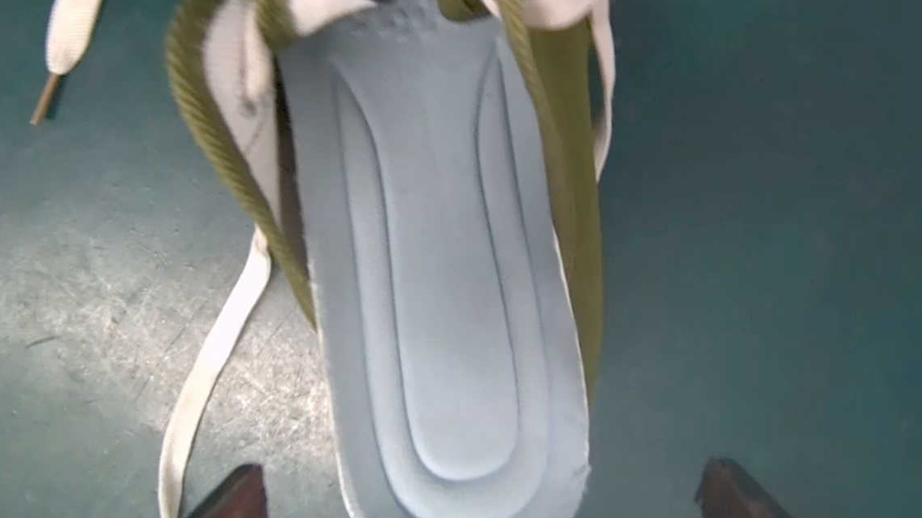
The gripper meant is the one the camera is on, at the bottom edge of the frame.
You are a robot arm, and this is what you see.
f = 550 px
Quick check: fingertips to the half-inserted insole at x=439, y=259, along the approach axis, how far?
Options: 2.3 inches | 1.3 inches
2.3 inches

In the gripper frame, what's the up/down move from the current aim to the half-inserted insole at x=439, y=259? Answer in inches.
0.3 inches up

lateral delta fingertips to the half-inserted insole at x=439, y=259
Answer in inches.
0.3 inches left

